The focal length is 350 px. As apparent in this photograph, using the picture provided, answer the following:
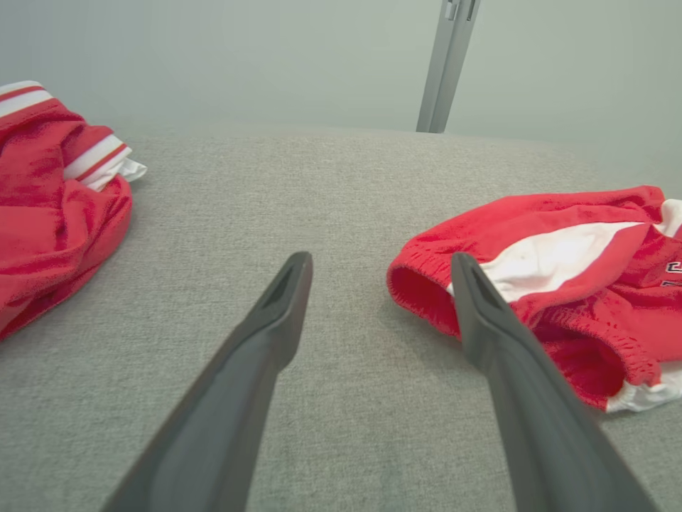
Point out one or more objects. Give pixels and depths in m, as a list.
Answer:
- jersey (8, 214): 0.191 m

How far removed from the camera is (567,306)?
171 millimetres

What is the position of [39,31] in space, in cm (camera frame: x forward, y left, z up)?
(53.1, 46.5, 34.5)

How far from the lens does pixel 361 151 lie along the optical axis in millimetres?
348

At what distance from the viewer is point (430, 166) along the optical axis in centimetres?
33.9

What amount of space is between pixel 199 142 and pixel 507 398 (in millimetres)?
340

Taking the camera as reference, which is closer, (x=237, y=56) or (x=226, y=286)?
(x=226, y=286)

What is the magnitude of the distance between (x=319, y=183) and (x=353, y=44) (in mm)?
451

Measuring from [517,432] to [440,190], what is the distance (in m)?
0.268

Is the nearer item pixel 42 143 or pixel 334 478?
pixel 334 478

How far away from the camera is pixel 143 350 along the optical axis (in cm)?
18.4

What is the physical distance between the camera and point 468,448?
0.164 m

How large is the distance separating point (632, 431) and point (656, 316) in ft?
0.237

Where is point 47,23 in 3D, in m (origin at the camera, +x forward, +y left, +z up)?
(0.525, 0.448, 0.355)

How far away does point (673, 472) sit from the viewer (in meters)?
0.160

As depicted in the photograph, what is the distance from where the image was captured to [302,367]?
0.604 ft

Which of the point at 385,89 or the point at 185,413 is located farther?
the point at 385,89

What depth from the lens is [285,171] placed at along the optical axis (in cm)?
30.9
